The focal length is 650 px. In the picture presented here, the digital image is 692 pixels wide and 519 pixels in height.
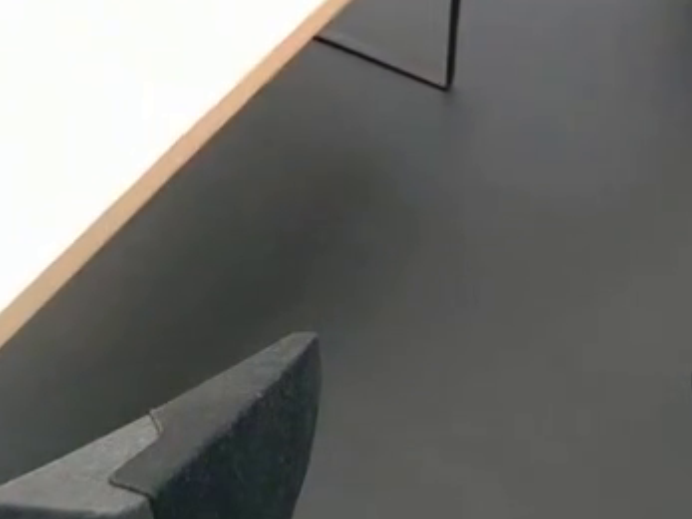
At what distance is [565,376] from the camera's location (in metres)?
0.328

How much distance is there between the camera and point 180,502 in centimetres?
6.7

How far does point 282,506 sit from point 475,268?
0.950 ft

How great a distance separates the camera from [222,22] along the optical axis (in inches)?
10.88

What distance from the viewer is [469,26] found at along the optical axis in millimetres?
474

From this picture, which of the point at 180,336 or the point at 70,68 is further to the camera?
the point at 180,336

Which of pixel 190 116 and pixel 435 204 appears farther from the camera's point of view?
pixel 435 204

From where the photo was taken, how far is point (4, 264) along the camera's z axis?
8.73 inches

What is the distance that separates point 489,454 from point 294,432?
241 millimetres

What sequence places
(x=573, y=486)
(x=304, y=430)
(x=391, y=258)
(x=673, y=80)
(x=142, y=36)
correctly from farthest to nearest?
(x=673, y=80)
(x=391, y=258)
(x=573, y=486)
(x=142, y=36)
(x=304, y=430)

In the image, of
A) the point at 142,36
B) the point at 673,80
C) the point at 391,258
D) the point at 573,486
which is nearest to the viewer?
the point at 142,36

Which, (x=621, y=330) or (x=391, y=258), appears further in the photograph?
(x=391, y=258)

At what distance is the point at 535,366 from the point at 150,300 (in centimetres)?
21.5

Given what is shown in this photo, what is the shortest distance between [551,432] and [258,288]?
0.585 feet

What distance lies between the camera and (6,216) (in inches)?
9.11

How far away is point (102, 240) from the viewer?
233 mm

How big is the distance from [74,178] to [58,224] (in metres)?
0.019

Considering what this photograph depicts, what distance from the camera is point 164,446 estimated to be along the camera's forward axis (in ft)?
0.235

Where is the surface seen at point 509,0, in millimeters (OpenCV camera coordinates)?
(127, -200, 486)

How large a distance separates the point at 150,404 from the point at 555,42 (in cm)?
36.1

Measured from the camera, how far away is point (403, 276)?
1.214 ft

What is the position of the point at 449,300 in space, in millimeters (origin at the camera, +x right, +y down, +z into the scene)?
(59, 23, 359)

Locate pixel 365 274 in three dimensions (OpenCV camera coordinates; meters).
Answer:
(0.013, 0.009, 0.373)
